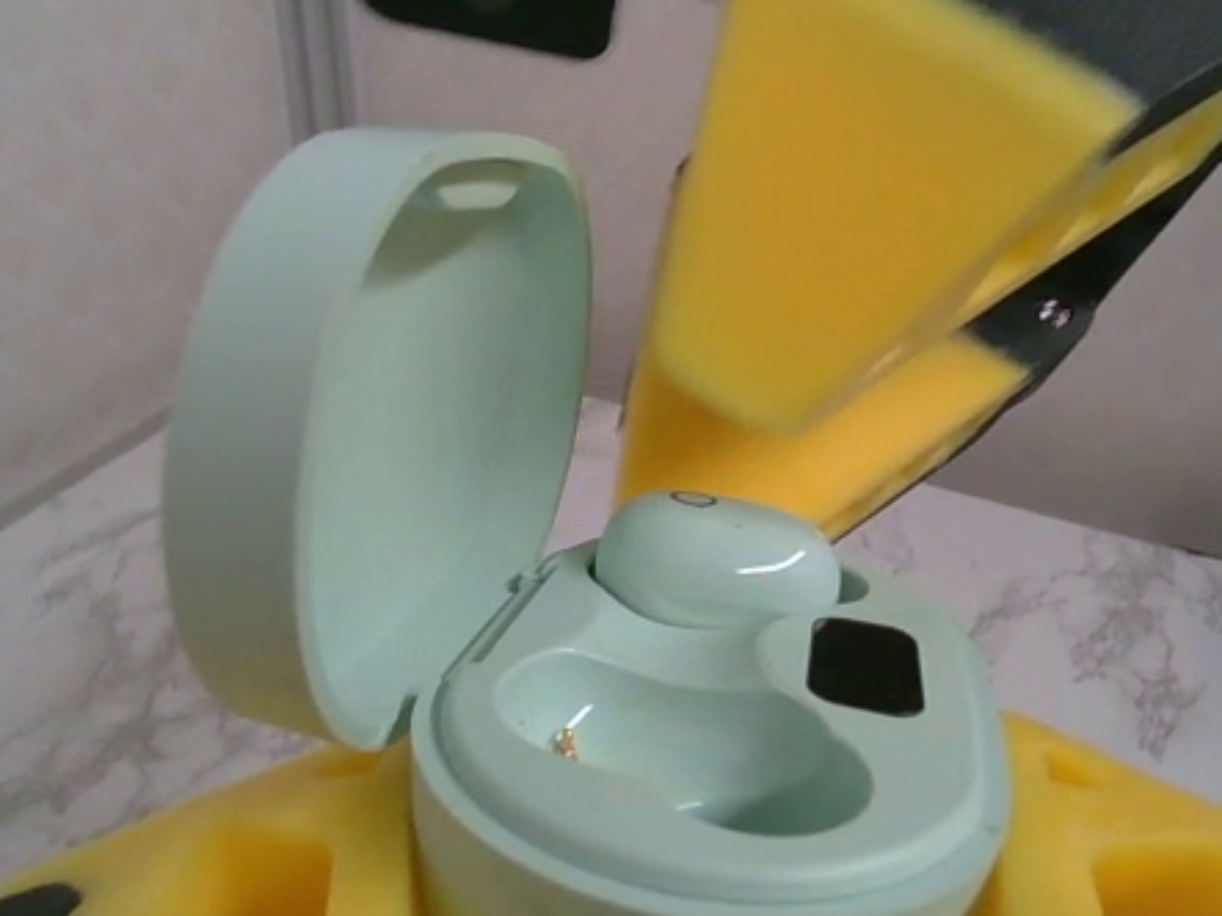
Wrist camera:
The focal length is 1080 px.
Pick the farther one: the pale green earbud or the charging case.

the pale green earbud

